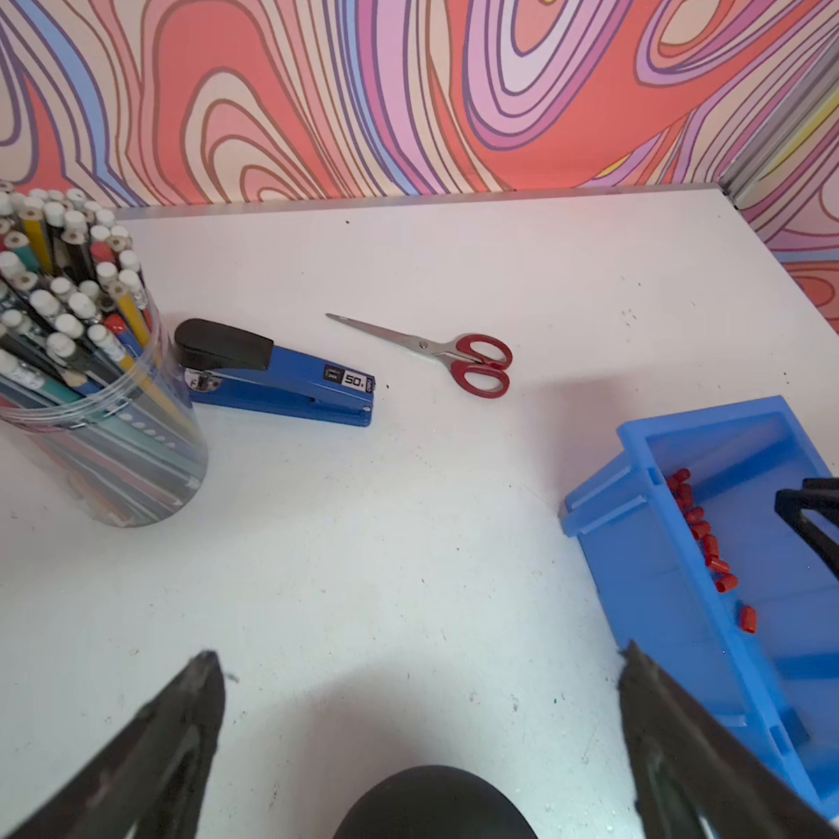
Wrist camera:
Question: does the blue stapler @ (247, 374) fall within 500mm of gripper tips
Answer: Yes.

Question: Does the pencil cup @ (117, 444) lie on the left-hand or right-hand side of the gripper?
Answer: left

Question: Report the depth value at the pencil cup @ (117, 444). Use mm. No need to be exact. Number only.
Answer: 239

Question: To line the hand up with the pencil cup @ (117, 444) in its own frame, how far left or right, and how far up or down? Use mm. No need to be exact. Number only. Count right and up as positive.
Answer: -152, -33

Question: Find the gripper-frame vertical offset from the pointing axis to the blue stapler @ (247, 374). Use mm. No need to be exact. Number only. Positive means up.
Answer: -44

